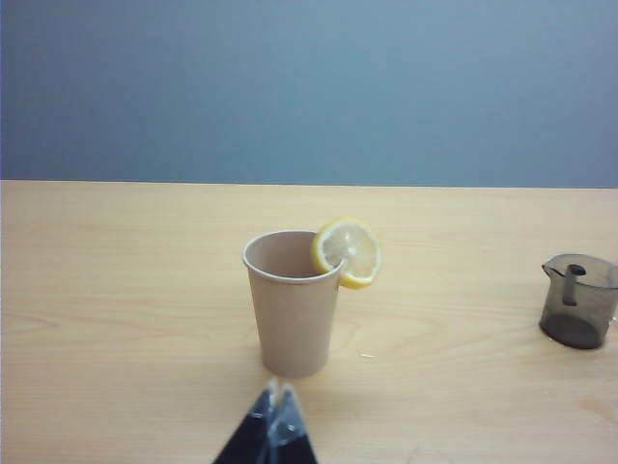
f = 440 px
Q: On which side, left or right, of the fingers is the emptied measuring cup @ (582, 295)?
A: right
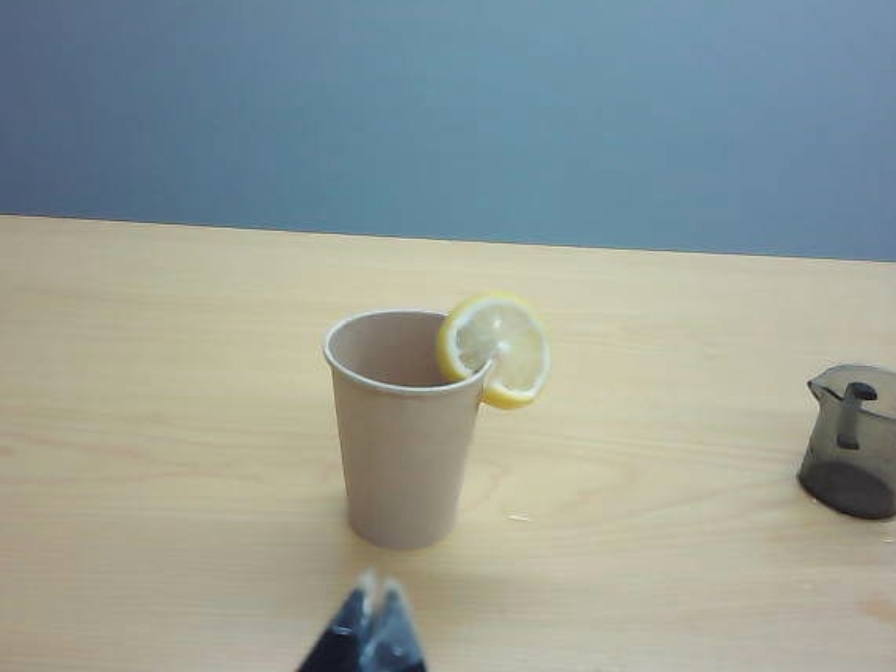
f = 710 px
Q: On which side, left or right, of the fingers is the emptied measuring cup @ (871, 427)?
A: right
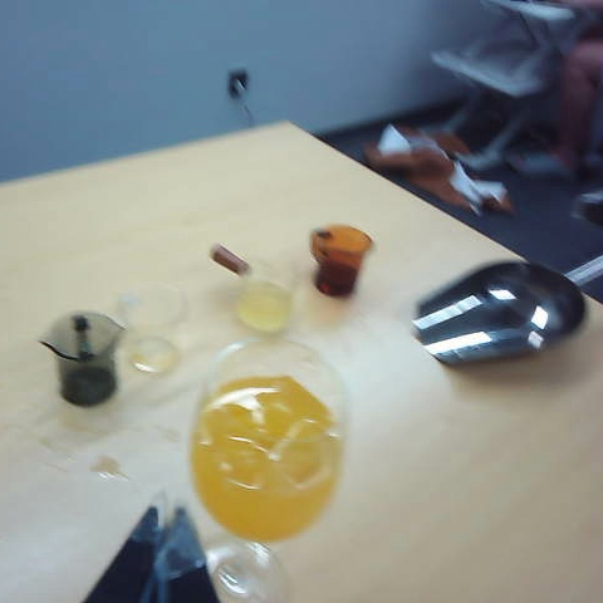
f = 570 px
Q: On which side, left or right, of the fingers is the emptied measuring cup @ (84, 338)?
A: left
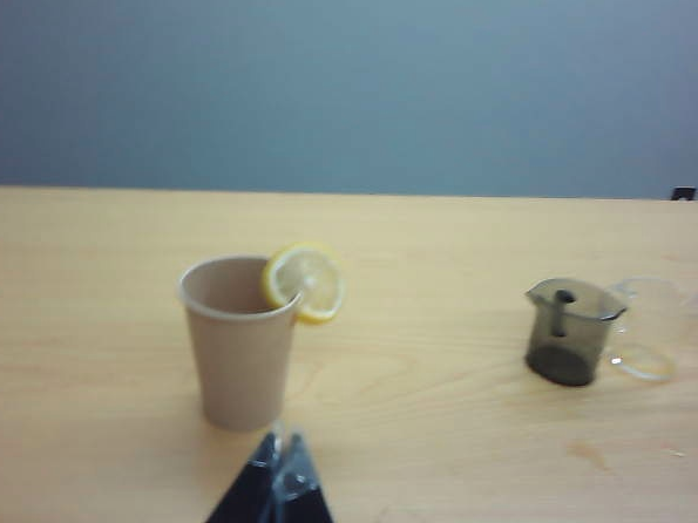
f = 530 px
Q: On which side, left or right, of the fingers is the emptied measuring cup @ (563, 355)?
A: right
